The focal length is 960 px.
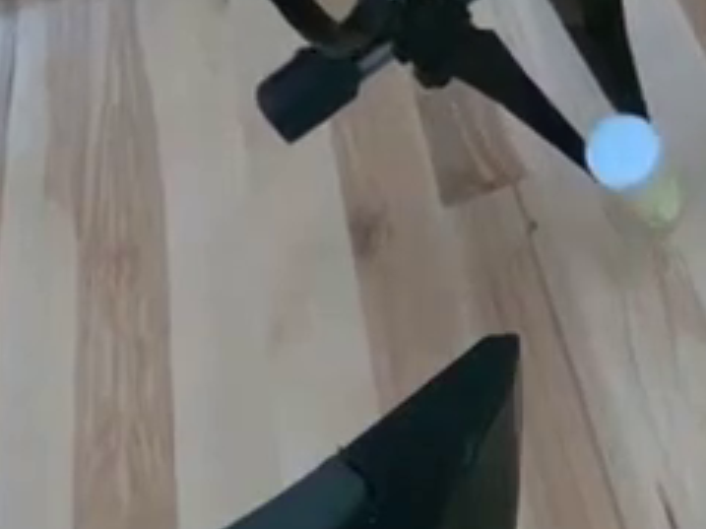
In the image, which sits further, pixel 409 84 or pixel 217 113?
pixel 217 113

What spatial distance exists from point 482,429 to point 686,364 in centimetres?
28.1

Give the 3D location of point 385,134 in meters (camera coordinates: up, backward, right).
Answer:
(0.061, -0.454, 0.017)

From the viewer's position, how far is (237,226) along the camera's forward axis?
0.462 meters

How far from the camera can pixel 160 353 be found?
1.455 feet

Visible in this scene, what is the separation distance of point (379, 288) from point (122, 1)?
0.277 m

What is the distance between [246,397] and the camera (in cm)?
41.3

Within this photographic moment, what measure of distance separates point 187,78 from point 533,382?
0.269 meters

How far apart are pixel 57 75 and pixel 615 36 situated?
1.175 feet

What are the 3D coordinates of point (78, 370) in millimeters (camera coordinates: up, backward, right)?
(-46, -458, -116)

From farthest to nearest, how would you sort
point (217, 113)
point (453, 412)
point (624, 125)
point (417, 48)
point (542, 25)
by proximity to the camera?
1. point (217, 113)
2. point (542, 25)
3. point (624, 125)
4. point (417, 48)
5. point (453, 412)

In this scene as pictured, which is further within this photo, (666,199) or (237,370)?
(237,370)

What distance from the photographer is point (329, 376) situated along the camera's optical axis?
401 millimetres

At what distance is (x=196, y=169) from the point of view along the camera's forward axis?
49.2 cm

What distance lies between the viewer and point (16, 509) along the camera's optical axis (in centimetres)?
43.3

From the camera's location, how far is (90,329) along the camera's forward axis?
0.468 meters

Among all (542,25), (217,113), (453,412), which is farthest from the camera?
(217,113)

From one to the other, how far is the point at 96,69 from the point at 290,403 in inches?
10.06

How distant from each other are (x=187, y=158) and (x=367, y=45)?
21.1cm

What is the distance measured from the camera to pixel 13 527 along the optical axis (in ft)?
1.409

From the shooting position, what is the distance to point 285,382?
40.8 cm

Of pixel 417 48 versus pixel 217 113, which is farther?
pixel 217 113

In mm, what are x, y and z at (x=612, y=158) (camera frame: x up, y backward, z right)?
(38, -334, 93)
